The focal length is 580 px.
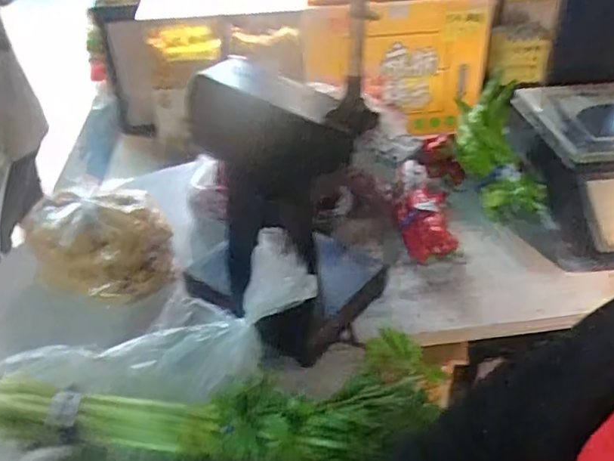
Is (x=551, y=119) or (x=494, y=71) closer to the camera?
(x=551, y=119)

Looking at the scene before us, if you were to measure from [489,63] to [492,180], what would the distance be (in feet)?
6.118

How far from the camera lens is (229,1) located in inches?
93.40

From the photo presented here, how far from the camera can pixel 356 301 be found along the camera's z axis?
886 mm

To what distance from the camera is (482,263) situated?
38.53 inches

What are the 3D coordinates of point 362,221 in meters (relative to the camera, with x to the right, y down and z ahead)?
(0.108, -0.018, 1.115)

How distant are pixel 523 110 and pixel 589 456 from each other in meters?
1.023

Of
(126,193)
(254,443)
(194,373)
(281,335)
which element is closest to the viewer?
(254,443)

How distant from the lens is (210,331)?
0.714 metres

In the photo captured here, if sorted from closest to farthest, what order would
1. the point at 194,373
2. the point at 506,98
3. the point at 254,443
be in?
the point at 254,443, the point at 194,373, the point at 506,98

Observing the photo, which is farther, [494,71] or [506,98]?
[494,71]

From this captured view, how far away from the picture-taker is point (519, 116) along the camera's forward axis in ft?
3.750

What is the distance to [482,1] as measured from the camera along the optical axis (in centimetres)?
226.2

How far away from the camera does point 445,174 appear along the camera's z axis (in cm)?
118.0

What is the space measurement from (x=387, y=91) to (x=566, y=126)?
1.642 metres

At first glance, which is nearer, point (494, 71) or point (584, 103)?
point (584, 103)

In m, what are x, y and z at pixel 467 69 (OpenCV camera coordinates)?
(0.743, -0.741, 2.669)

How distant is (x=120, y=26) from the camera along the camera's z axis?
2648 mm

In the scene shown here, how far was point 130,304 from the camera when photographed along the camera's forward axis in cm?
94.5

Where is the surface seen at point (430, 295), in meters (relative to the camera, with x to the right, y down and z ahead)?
(0.200, 0.105, 0.940)

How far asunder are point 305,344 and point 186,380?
8.64 inches

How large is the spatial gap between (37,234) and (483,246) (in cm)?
73.2

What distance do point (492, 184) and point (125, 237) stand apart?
2.135 feet
